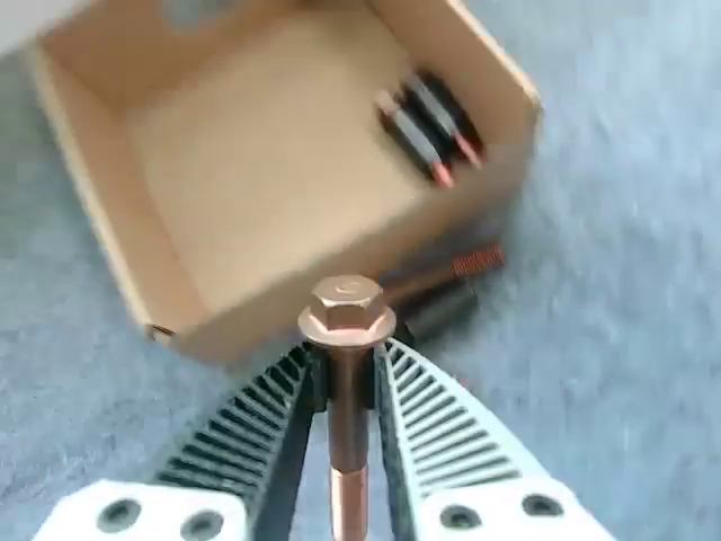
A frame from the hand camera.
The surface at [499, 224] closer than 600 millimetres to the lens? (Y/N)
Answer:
Y.
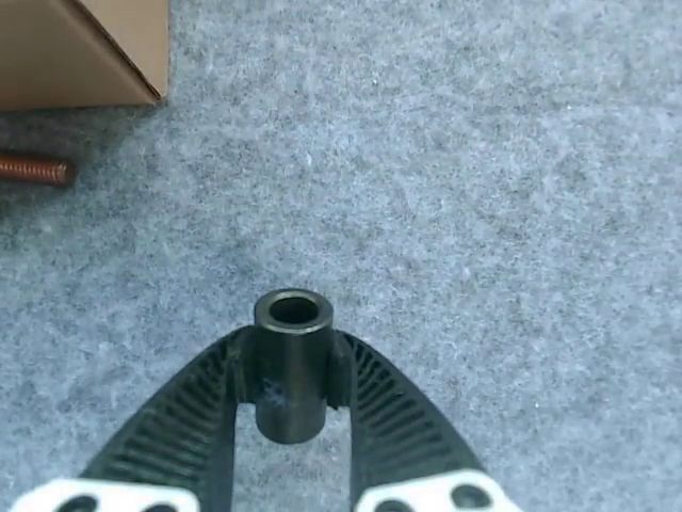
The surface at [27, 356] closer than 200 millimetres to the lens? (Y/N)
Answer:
Y.
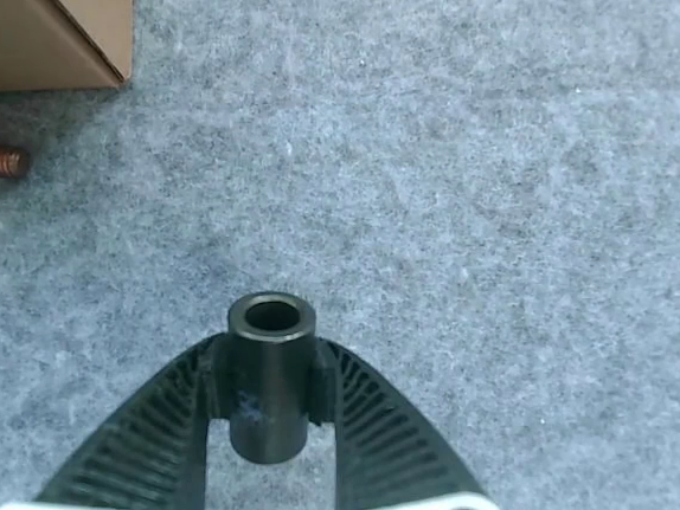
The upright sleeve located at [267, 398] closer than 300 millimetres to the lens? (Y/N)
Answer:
Y.
